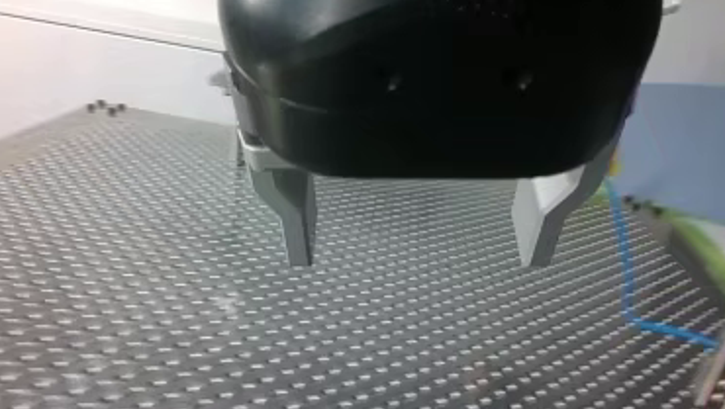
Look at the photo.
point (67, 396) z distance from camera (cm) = 33
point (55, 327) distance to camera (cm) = 39
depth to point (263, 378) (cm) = 37
